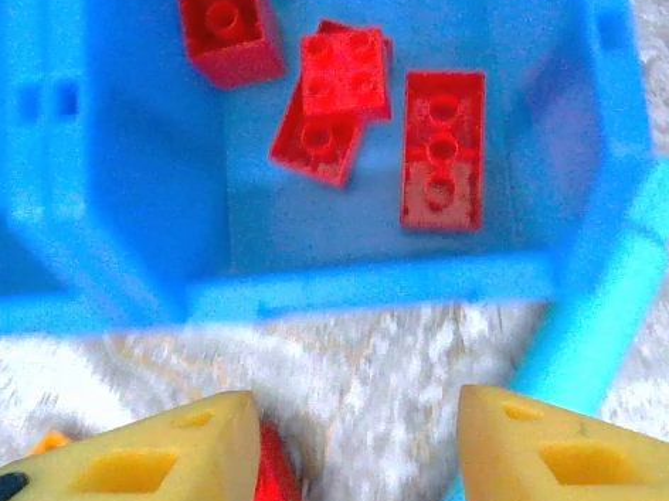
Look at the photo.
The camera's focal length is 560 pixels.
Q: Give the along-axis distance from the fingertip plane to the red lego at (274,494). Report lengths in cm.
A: 7.4
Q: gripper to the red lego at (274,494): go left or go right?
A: left
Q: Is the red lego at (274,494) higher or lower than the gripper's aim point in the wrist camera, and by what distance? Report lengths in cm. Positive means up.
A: -11.8
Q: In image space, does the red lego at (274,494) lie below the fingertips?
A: yes
